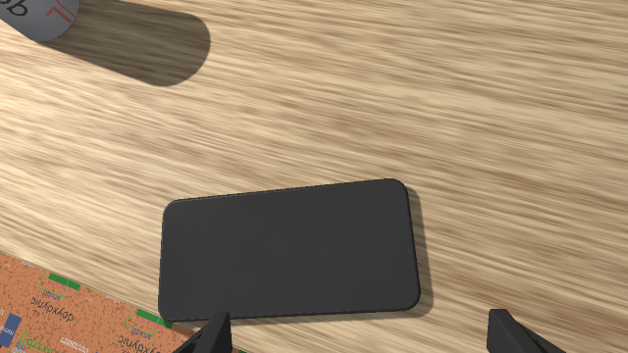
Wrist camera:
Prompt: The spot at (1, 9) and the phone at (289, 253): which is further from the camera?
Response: I'd go with the spot at (1, 9).

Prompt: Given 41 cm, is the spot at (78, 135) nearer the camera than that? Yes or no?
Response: Yes

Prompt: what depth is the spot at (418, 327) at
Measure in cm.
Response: Depth: 20.9 cm.

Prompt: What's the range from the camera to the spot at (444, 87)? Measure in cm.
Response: That's 24.4 cm.

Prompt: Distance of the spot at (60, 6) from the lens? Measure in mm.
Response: 296 mm.

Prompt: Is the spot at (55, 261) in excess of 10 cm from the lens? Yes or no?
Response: Yes

